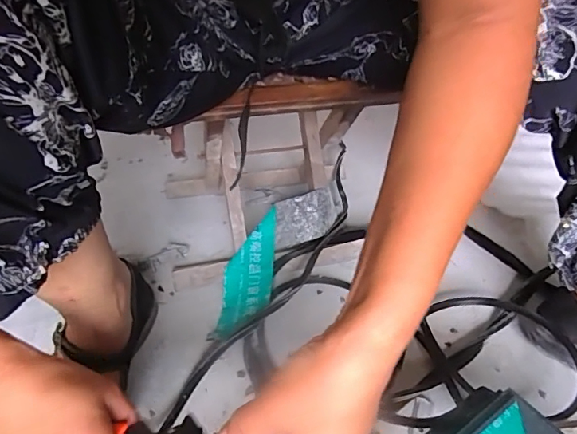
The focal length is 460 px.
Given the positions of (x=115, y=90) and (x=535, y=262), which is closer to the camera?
(x=115, y=90)

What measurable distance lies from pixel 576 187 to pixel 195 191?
54.0cm

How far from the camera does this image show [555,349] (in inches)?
20.84

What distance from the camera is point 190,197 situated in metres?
0.77

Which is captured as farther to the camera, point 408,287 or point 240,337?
point 240,337

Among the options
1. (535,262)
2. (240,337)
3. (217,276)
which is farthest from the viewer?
(535,262)

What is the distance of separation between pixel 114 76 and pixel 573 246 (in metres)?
0.47

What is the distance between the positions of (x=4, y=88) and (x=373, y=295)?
0.20 metres

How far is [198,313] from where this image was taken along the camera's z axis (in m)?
0.58

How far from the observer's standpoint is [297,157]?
35.24 inches

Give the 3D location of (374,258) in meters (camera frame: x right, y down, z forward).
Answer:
(0.050, 0.024, 0.266)

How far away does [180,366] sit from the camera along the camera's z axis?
0.53 metres

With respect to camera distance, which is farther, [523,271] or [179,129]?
[523,271]

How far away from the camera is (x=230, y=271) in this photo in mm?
616

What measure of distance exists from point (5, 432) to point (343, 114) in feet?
1.45

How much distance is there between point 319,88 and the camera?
496 mm

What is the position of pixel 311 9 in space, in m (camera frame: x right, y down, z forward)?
(0.021, -0.196, 0.434)

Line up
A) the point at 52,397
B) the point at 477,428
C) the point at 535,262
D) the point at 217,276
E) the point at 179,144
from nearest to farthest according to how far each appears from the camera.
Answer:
1. the point at 52,397
2. the point at 477,428
3. the point at 179,144
4. the point at 217,276
5. the point at 535,262

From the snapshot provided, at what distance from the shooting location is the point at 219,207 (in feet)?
2.46

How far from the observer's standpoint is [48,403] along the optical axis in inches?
11.24

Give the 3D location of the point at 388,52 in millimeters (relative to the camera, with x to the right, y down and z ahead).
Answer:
(98, -161, 447)

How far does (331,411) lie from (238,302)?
1.163ft

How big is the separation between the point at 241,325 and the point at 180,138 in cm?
24.2
